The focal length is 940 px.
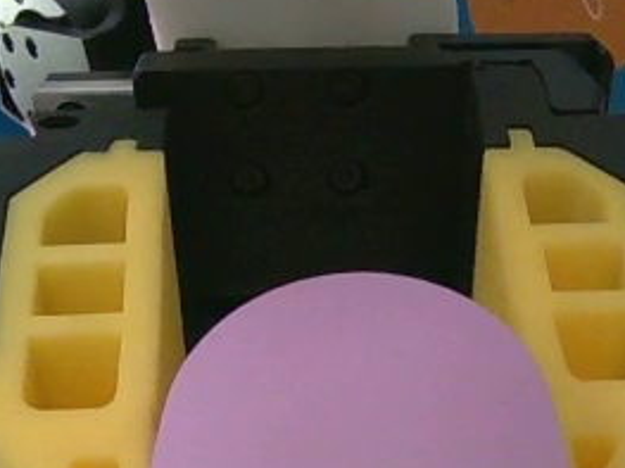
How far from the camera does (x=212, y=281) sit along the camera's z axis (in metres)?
0.158

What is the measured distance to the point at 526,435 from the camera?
0.084m

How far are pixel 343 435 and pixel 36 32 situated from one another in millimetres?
215

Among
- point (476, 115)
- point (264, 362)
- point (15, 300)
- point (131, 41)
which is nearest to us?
point (264, 362)

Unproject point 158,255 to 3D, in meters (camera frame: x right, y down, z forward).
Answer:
(-0.019, 0.003, 0.118)

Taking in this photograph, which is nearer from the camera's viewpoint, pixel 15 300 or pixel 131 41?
pixel 15 300

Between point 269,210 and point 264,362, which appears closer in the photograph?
point 264,362

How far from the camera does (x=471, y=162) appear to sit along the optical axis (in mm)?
142

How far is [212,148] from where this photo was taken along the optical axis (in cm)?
15.1

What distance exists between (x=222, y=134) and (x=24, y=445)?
6.6 cm

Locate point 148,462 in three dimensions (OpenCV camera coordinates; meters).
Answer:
(-0.017, 0.024, 0.098)

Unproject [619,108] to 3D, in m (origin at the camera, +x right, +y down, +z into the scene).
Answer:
(0.244, -0.099, 0.744)

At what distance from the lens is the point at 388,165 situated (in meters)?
0.151

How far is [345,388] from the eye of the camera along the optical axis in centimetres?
8.9

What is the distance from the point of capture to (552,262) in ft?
0.384

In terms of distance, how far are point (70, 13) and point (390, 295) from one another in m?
0.194

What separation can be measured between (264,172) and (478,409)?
0.074 meters

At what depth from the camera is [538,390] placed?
0.088 meters

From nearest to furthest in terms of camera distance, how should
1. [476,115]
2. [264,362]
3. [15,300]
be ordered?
[264,362] < [15,300] < [476,115]

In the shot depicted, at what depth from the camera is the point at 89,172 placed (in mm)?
128

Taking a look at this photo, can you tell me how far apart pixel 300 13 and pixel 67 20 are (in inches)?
5.06

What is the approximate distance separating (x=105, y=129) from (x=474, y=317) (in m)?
0.066

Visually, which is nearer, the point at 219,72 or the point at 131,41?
the point at 219,72
